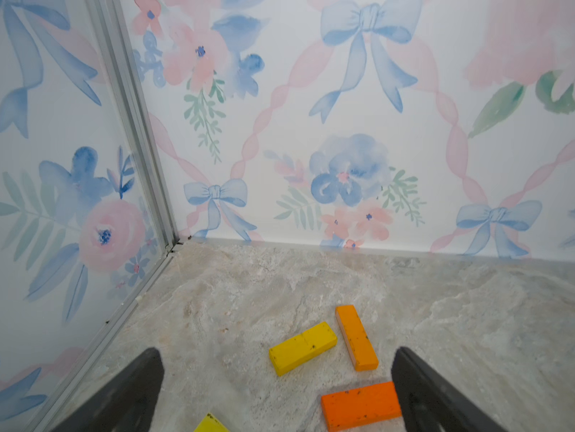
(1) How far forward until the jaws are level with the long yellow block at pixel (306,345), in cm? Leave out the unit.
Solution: 15.3
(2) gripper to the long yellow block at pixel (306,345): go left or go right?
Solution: right
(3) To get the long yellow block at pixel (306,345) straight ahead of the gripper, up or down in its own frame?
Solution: down
